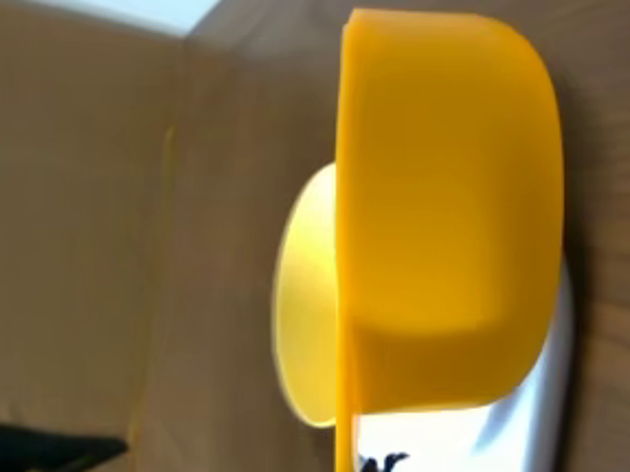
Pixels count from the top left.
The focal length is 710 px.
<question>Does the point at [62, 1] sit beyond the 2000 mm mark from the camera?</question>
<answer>no</answer>
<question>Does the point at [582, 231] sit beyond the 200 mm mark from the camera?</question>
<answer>yes</answer>
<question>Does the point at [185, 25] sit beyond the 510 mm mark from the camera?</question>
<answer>yes</answer>
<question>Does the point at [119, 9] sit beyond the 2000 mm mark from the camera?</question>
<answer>no</answer>
